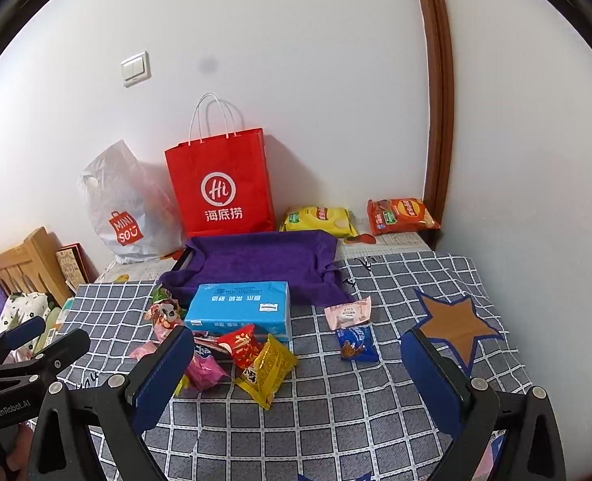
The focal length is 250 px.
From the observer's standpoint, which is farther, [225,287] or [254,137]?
[254,137]

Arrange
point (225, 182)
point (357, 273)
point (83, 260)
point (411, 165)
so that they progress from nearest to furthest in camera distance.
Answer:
point (357, 273) → point (225, 182) → point (411, 165) → point (83, 260)

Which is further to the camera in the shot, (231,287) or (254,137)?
(254,137)

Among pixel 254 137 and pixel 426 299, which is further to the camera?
pixel 254 137

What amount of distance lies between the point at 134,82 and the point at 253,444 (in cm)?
82.1

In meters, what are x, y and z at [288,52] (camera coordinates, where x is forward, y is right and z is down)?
(0.485, -0.018, -0.462)

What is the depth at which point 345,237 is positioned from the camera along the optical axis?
0.623 meters

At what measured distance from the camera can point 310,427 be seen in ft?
0.776

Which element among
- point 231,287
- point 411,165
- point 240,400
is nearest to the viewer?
point 240,400

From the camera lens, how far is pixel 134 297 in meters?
0.458

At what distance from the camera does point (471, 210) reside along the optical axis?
1.696 feet

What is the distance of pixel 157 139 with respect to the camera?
0.571 m

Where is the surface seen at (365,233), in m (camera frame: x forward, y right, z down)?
(0.643, 0.182, -0.020)

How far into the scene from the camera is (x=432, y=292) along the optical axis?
16.53 inches

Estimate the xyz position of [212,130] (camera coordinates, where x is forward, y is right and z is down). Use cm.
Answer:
(57.9, -21.6, -28.8)

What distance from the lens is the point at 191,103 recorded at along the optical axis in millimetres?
533

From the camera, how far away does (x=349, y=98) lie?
0.554 m

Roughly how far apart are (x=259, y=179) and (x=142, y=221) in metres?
0.312

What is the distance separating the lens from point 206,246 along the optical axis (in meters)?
0.604

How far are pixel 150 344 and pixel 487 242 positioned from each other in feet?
2.352

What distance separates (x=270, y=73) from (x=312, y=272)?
0.484 meters

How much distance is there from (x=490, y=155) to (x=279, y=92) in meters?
0.517

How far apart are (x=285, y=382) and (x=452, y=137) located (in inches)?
27.08
